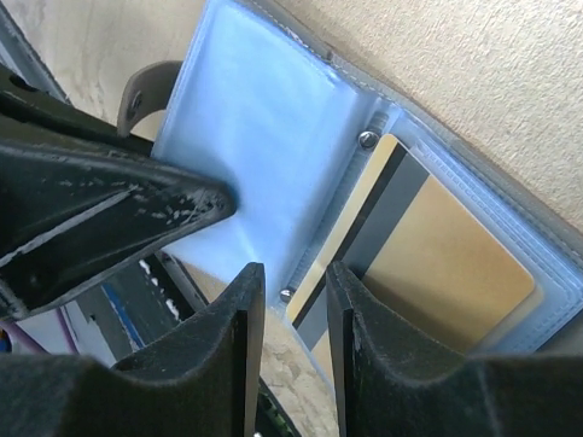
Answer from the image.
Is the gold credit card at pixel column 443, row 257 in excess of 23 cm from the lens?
Nope
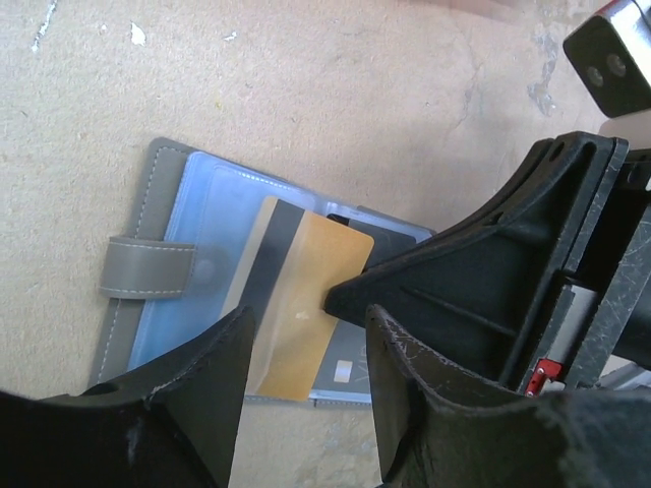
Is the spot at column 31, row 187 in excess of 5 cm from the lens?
Yep
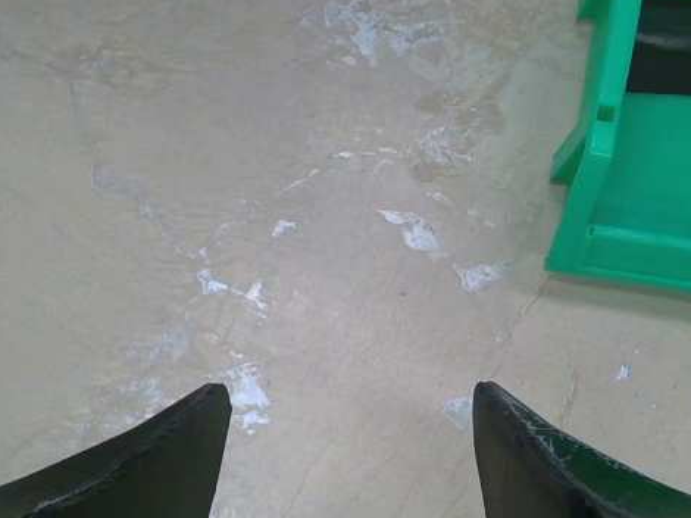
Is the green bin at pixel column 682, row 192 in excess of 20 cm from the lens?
Yep
